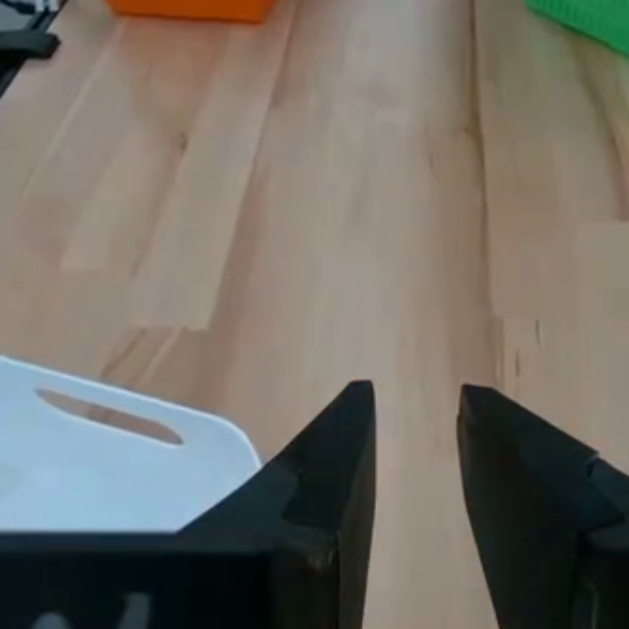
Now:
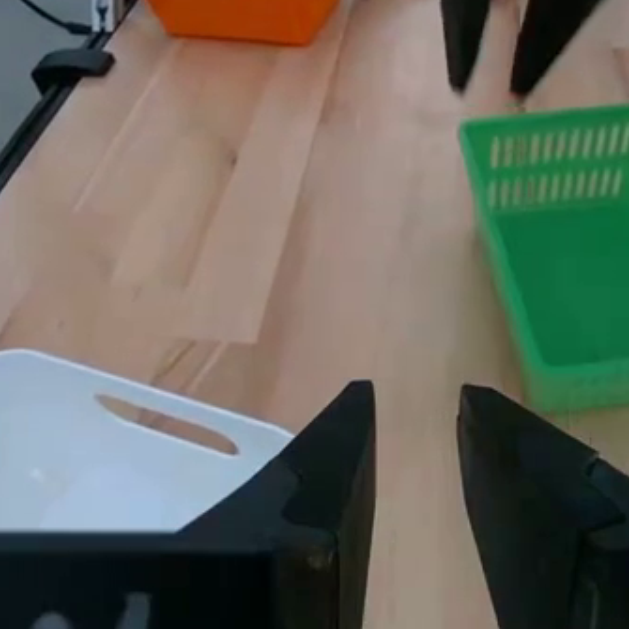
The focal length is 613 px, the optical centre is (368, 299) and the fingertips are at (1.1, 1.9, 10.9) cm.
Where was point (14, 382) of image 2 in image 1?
out of view
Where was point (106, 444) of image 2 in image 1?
[51, 439]
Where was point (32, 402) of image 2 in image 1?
out of view
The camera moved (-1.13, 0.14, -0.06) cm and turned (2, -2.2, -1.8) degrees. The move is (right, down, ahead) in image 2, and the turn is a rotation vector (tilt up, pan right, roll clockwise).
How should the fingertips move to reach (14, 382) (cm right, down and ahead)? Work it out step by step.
Same point in image 1: out of view, so can't triangulate
Depth ~ 21.6 cm
Right of the camera = (x - centre x) * depth / focal length = (14 - 368) * 21.6 / 613 = -12.5 cm
Down from the camera = (y - centre y) * depth / focal length = (382 - 299) * 21.6 / 613 = 2.9 cm
Offset = (right, down, depth) - fingertips = (-12.5, 2.9, 21.6) - (1.1, 1.9, 10.9) = (-13.6, 1.0, 10.7) cm
Between the fingers? no
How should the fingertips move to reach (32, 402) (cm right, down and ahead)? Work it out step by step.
Same point in image 1: out of view, so can't triangulate
Depth ~ 22.8 cm
Right of the camera = (x - centre x) * depth / focal length = (32 - 368) * 22.8 / 613 = -12.5 cm
Down from the camera = (y - centre y) * depth / focal length = (402 - 299) * 22.8 / 613 = 3.8 cm
Offset = (right, down, depth) - fingertips = (-12.5, 3.8, 22.8) - (1.1, 1.9, 10.9) = (-13.6, 1.9, 11.9) cm
Between the fingers? no
